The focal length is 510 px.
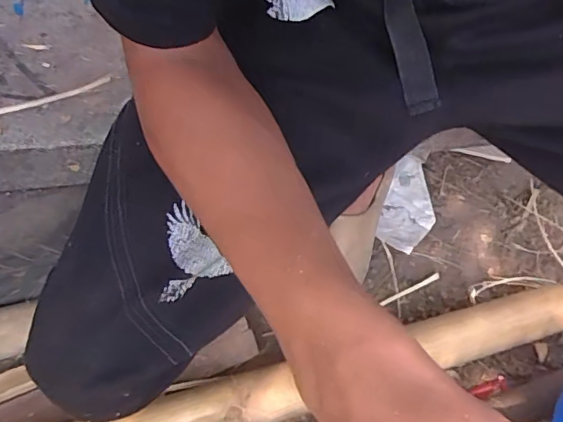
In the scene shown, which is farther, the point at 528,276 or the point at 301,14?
the point at 528,276

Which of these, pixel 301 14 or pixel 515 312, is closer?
pixel 301 14

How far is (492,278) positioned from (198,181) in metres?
0.60

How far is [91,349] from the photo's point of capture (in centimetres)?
34.7

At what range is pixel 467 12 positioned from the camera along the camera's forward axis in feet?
1.23

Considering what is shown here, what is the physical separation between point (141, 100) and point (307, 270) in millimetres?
173

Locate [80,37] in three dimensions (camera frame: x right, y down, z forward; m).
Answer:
(-0.207, -0.178, 0.511)

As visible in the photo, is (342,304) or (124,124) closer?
(342,304)

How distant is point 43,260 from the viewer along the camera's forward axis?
21.34 inches

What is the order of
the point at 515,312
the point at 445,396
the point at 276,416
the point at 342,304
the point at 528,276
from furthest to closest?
1. the point at 528,276
2. the point at 515,312
3. the point at 276,416
4. the point at 342,304
5. the point at 445,396

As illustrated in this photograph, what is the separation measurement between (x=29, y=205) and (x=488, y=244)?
2.072 feet

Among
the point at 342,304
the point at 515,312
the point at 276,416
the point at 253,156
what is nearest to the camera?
the point at 342,304

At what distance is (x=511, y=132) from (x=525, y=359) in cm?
40.4

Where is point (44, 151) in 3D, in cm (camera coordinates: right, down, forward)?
(-21.9, -5.5, 45.8)

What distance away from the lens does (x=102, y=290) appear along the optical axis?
1.162 feet

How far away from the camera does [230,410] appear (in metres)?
0.55

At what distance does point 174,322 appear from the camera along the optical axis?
0.37 metres

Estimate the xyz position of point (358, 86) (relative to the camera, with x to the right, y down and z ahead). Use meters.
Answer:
(0.063, -0.102, 0.421)

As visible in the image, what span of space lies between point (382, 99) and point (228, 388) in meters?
0.35

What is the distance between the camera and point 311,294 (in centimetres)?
20.7

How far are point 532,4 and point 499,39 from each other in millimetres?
31

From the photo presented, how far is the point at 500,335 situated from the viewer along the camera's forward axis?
0.66 metres

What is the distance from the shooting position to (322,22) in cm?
41.3
